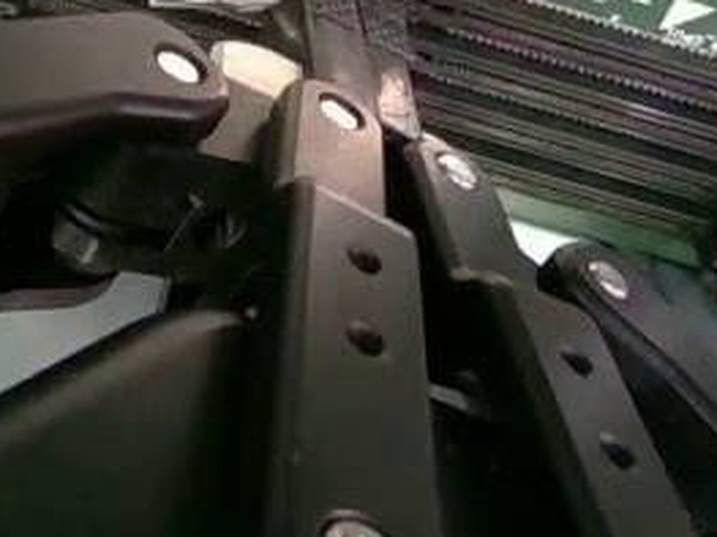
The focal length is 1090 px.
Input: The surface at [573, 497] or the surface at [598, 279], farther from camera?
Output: the surface at [598, 279]
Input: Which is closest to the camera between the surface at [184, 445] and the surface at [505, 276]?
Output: the surface at [184, 445]
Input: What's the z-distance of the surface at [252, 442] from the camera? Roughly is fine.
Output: 7 cm
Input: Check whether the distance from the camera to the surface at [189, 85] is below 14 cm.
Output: yes
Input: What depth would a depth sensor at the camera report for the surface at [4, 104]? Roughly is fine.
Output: 9 cm
